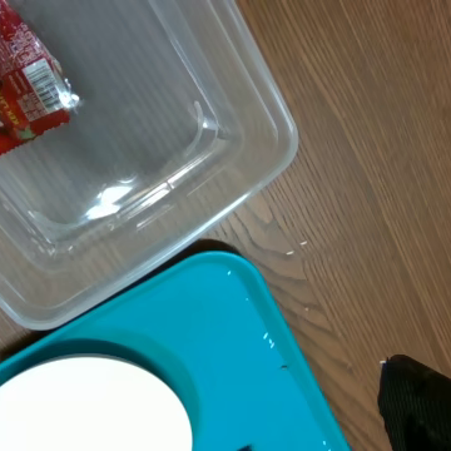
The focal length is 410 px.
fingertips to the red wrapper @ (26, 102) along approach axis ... 7.8 inches
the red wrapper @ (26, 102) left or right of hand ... left
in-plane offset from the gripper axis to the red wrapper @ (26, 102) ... left by 4.1 inches / up by 1.2 inches
